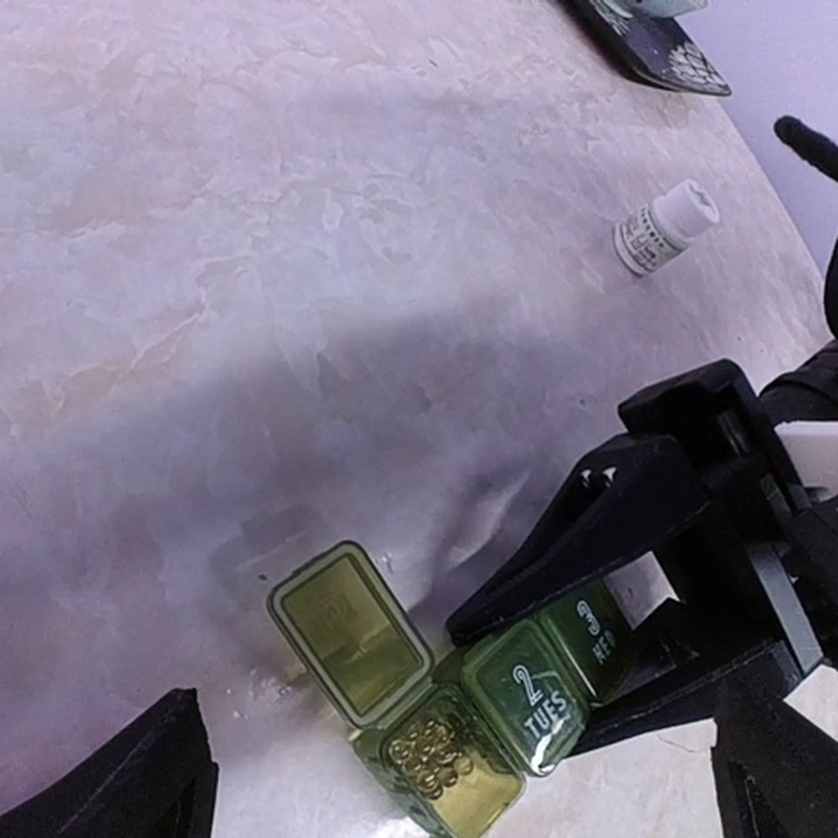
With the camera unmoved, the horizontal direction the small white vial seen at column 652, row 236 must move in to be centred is left.
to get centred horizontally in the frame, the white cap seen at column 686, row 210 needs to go left.
